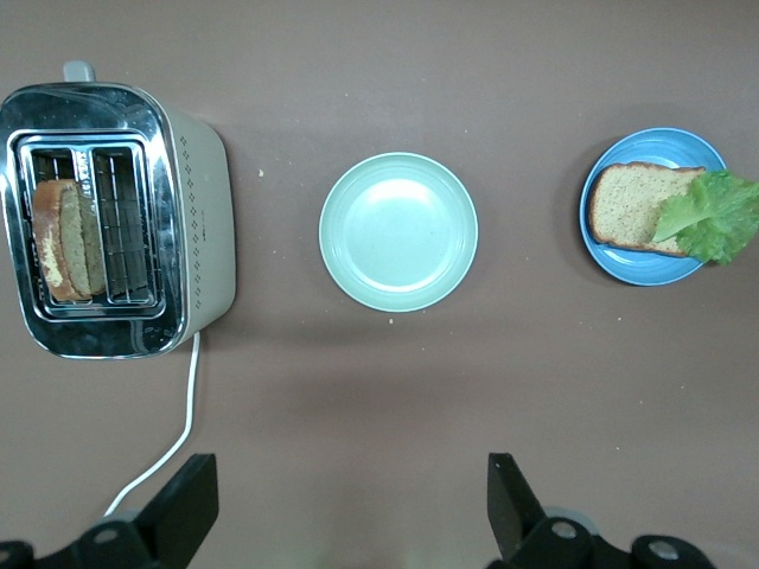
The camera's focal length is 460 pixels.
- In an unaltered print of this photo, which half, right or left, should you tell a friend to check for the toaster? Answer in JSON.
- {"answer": "left"}
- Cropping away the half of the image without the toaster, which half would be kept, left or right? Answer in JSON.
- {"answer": "left"}
